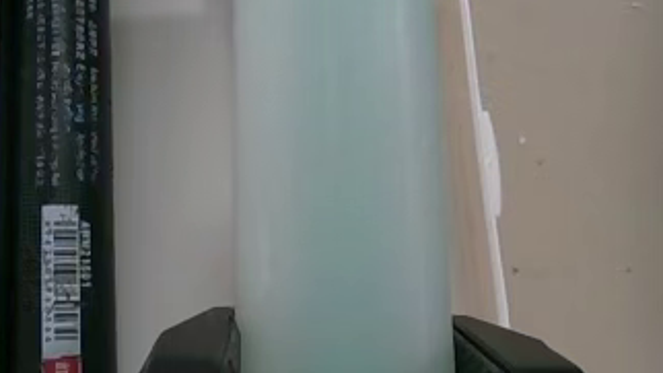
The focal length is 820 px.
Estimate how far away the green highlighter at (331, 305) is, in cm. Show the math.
True span ≈ 2.4 cm
Endpoints: (236, 309), (448, 301)
Apparent span = √((448 - 236)² + (309 - 301)²) = 212 px
Distance from the camera = focal length × true span / apparent span = 820 × 2.4 / 212 = 9.3 cm
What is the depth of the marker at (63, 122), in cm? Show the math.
True span ≈ 1.6 cm
Endpoints: (16, 122), (109, 123)
Apparent span = √((109 - 16)² + (123 - 122)²) = 93 px
Distance from the camera = focal length × true span / apparent span = 820 × 1.6 / 93 = 14.1 cm
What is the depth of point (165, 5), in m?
0.18
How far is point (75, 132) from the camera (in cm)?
14.2
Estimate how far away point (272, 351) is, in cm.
9.1
